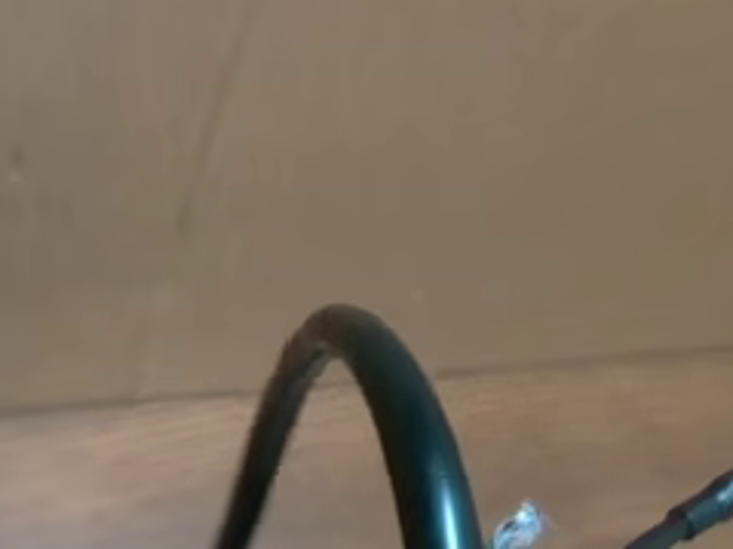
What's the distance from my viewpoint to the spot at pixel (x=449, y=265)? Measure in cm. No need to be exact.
74 cm from the camera.

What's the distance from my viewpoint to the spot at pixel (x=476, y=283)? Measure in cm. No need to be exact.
77 cm from the camera.

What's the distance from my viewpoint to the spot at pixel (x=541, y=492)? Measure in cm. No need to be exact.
81 cm from the camera.

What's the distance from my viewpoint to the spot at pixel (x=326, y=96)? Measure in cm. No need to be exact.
58 cm from the camera.

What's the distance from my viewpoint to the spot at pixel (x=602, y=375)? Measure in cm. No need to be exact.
92 cm from the camera.

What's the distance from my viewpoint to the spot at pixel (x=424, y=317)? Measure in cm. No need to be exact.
78 cm from the camera.

